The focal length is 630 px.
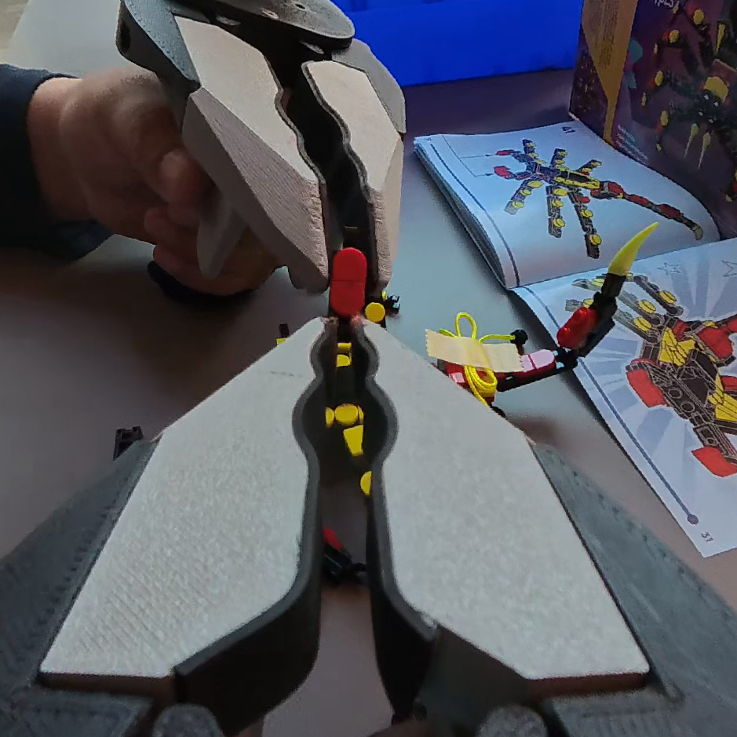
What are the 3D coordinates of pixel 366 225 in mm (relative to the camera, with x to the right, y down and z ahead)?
(-1, -35, 157)

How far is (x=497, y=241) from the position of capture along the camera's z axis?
0.29m

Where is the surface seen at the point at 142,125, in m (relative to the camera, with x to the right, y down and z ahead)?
(-0.075, -0.080, 0.209)

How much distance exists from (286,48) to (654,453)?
0.18 metres

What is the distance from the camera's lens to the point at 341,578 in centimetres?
18.8

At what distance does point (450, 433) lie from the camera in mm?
98

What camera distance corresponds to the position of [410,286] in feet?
0.94

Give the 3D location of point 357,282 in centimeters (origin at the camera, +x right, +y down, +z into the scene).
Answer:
(-0.3, -2.0, 14.9)

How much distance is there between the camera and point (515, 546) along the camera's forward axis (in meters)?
0.08

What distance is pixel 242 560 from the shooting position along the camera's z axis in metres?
0.07

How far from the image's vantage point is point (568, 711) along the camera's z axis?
0.06 m

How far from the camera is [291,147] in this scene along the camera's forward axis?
0.16m

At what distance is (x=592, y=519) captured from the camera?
83 millimetres
